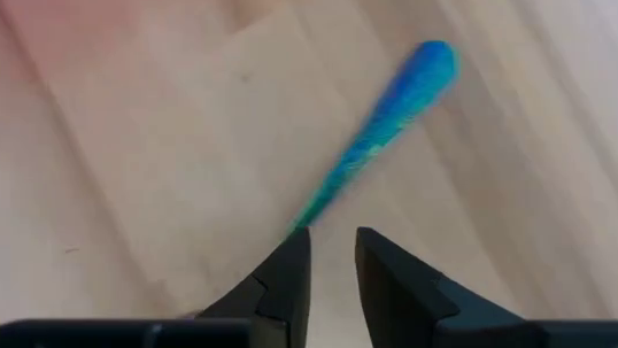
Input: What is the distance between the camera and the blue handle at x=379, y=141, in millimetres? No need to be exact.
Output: 131
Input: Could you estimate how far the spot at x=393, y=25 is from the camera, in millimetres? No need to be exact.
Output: 131
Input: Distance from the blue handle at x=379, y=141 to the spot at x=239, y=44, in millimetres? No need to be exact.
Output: 61
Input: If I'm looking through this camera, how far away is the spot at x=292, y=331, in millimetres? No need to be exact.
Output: 72
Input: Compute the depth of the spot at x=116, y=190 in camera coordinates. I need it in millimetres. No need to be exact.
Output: 133
